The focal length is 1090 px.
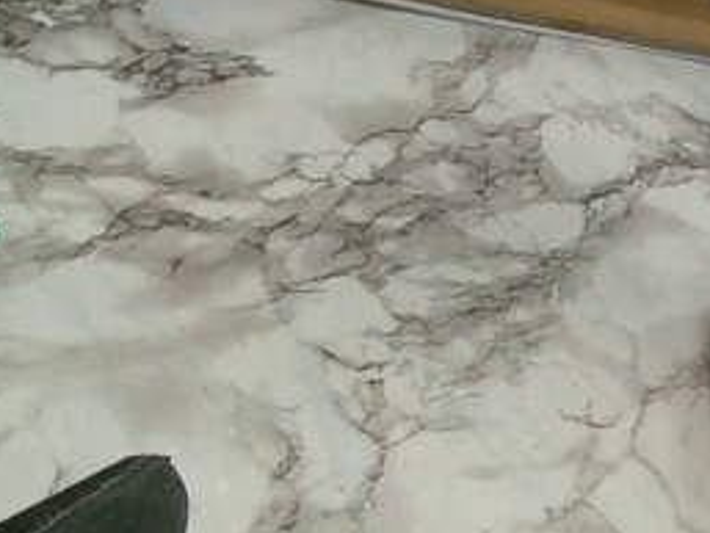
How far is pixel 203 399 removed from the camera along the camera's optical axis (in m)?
0.383

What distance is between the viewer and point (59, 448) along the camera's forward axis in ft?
1.153

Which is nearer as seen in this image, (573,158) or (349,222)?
(349,222)

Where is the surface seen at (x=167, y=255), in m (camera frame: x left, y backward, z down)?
(0.066, -0.409, -0.003)

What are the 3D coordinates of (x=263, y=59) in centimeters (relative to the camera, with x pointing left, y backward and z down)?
(3.7, -48.5, -8.8)

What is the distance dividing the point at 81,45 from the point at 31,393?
152 millimetres

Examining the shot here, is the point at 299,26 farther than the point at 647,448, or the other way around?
the point at 299,26

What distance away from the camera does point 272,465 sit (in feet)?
1.246

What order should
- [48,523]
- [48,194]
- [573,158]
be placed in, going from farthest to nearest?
[573,158] → [48,194] → [48,523]

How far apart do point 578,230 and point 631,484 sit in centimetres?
13.2

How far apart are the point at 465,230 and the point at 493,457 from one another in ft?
0.360

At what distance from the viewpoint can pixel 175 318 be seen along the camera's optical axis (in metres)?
0.396

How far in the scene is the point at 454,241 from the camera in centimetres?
47.8

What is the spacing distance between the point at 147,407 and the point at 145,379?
0.034 ft

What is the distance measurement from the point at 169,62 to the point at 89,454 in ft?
0.580

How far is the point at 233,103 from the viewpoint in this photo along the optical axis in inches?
18.26

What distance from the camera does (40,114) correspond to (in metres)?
0.418

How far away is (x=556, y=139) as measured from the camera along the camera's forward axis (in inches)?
21.70

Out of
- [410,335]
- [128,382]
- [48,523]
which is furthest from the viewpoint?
[410,335]

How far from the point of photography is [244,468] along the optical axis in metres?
0.376

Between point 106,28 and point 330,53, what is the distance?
0.331 feet

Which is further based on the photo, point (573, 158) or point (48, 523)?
point (573, 158)

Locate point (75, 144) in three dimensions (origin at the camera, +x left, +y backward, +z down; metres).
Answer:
(0.099, -0.418, -0.043)
